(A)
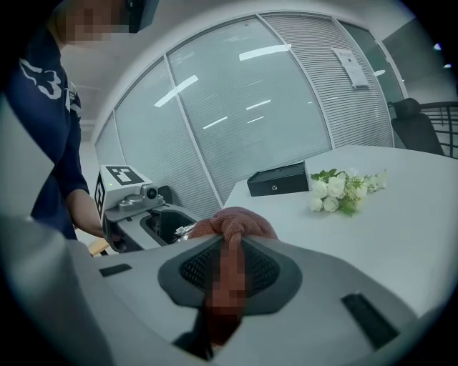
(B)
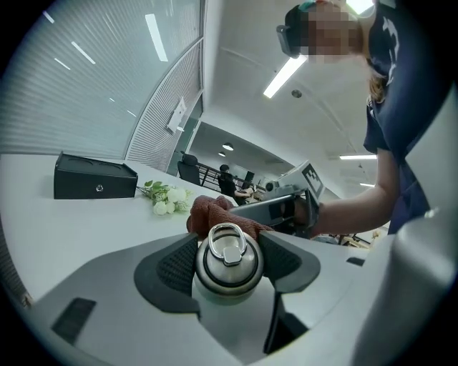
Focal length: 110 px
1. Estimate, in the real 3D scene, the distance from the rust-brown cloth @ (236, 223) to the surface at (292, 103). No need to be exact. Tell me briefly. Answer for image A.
They're about 39 inches apart.
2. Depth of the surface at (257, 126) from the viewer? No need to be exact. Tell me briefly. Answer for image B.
Close to 120 inches.
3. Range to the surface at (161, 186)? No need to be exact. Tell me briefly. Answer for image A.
39 inches, roughly.
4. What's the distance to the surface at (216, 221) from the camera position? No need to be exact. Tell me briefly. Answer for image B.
4 inches from the camera.
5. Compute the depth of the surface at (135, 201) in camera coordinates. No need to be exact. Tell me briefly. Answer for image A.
It's 5 inches away.
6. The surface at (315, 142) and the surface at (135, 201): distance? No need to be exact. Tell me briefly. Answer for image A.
Best guess: 42 inches.
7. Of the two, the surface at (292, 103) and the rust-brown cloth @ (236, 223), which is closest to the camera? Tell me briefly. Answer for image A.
Closer: the rust-brown cloth @ (236, 223)
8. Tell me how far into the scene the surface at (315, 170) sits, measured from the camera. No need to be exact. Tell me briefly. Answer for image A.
It's roughly 18 inches from the lens.
